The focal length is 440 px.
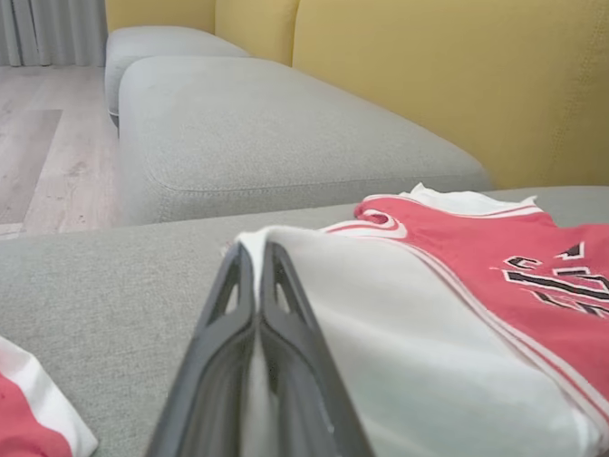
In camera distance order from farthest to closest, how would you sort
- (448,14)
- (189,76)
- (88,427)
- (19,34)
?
(19,34) > (189,76) > (448,14) > (88,427)

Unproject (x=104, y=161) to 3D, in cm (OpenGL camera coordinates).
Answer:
(-69.1, 23.1, -146.5)

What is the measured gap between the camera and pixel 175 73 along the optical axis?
1063 millimetres

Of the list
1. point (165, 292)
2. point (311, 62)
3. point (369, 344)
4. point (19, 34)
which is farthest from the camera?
point (19, 34)

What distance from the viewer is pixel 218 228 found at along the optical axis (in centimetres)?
38.5

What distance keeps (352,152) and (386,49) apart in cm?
50.6

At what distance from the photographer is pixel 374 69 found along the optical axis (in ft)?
3.609

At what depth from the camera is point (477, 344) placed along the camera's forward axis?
14.2 centimetres

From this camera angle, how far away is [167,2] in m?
2.407

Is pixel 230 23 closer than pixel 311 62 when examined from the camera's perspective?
No

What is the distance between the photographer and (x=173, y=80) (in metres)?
1.005

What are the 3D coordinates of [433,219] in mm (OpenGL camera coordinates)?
(106, 7, -381)

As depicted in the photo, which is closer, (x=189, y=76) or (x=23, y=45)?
(x=189, y=76)

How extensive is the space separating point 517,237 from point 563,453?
25.6cm

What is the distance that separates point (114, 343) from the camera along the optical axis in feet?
0.768

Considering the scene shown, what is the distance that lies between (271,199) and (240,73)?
2.121ft

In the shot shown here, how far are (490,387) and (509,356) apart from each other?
0.017m

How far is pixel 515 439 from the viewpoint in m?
0.132

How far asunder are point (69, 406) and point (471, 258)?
0.868 feet

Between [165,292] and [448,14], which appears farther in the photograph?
[448,14]

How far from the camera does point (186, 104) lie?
804mm

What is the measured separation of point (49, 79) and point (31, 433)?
3.023 m

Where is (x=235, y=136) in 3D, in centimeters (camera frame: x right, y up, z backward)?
(-10.5, 14.0, -66.4)
